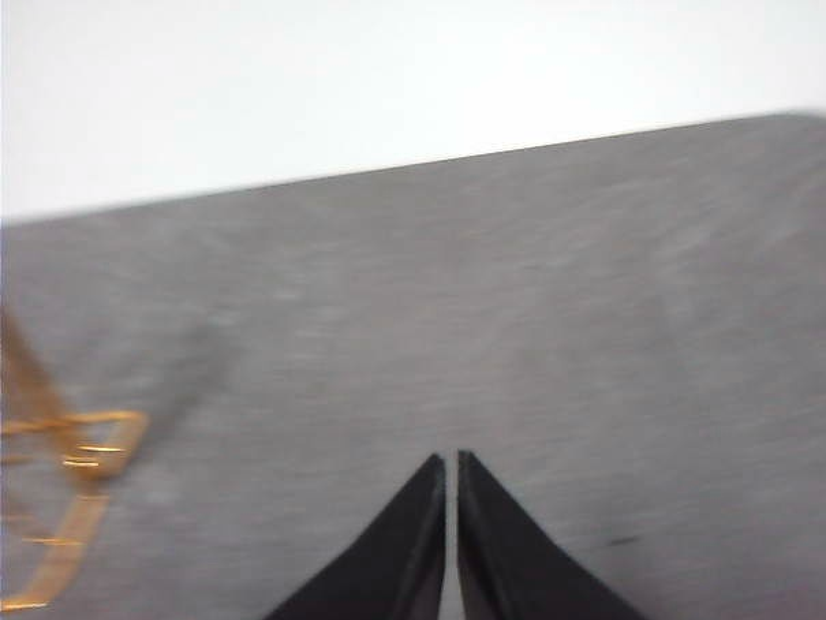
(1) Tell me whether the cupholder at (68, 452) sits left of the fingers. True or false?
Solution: True
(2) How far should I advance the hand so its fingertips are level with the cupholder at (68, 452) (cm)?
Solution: 16
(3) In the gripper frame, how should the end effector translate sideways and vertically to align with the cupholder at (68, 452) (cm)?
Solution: 19 left and 9 down
